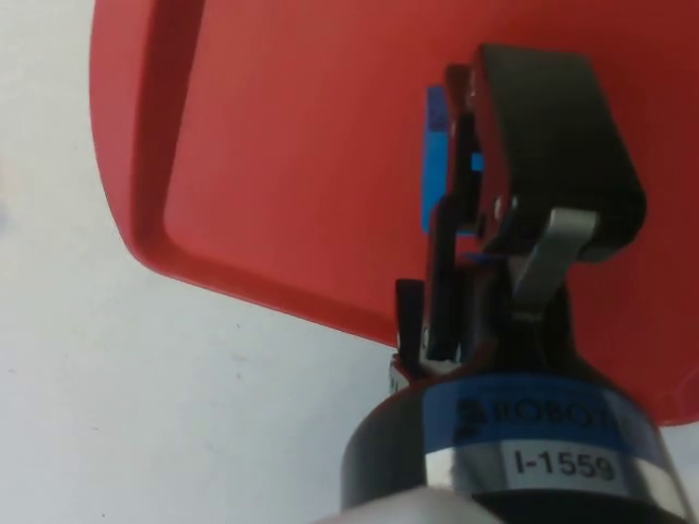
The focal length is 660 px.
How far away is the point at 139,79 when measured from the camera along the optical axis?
11.04 inches

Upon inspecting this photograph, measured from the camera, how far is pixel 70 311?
0.401 metres

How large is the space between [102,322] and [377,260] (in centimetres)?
17.6

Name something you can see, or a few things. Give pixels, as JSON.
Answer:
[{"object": "cube", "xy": [435, 164]}]

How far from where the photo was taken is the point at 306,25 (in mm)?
281

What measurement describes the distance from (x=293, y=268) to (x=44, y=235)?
0.451 ft

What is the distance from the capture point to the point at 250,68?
294 mm

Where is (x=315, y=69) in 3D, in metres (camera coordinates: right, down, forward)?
(-0.016, -0.090, 0.292)

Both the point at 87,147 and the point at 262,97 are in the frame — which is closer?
the point at 262,97

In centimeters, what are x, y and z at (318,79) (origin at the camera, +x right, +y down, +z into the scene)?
(-1.5, -8.6, 29.5)

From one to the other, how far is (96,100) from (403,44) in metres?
0.134

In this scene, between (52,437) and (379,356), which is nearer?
(379,356)

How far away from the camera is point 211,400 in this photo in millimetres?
442

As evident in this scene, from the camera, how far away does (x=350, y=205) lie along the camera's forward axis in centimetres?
33.5

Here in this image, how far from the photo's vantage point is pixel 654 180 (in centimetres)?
31.2

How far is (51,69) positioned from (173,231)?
0.096 metres

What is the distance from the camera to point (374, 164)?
0.319 meters

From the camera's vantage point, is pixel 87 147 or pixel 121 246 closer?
pixel 87 147
